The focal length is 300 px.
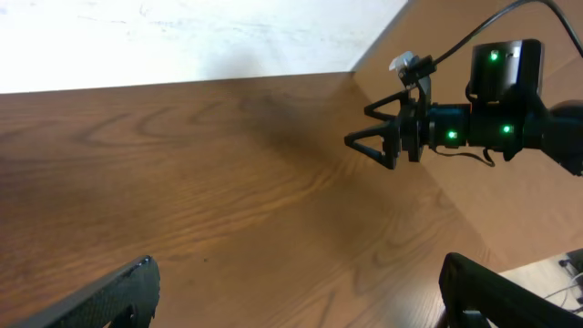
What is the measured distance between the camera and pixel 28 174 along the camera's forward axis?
1.331ft

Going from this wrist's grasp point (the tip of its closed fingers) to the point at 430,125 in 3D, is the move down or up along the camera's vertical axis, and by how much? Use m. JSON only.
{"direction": "up", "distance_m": 0.085}

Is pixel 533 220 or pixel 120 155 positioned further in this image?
pixel 533 220

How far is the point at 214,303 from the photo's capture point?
43.4cm

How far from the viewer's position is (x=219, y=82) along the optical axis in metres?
0.711

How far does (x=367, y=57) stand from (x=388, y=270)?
740 mm

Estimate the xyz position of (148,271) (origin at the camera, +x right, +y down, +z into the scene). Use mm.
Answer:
(-44, 33, 89)

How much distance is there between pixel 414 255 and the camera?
2.350 ft

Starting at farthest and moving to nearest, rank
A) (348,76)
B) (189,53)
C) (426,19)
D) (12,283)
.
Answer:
(348,76), (426,19), (189,53), (12,283)

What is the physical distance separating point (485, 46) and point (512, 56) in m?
0.030

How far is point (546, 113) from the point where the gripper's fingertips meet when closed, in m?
0.359

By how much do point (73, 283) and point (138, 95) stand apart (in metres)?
0.351

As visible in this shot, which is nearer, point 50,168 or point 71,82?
point 50,168

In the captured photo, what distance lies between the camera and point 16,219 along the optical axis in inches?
14.65

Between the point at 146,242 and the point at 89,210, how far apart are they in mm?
91

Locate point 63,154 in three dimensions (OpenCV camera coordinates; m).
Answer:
(-0.349, -0.015, 0.443)

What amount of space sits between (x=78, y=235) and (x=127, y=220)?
6.1cm

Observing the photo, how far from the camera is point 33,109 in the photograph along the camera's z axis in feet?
1.498

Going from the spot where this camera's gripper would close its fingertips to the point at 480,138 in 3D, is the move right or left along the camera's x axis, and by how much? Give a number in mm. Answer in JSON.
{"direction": "right", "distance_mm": 230}

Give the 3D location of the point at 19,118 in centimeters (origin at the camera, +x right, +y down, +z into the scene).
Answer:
(-41.2, -6.8, 43.9)

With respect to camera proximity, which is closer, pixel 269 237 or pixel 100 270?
pixel 100 270

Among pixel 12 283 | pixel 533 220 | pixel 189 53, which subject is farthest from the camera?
pixel 533 220

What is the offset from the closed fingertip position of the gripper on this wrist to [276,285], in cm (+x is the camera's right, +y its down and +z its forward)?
(-2.9, 17.1, 40.3)

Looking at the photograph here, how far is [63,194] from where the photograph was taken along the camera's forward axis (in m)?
0.413

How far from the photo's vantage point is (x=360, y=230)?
67.2cm

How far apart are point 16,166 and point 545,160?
3.636 feet

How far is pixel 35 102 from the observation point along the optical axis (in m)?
0.463
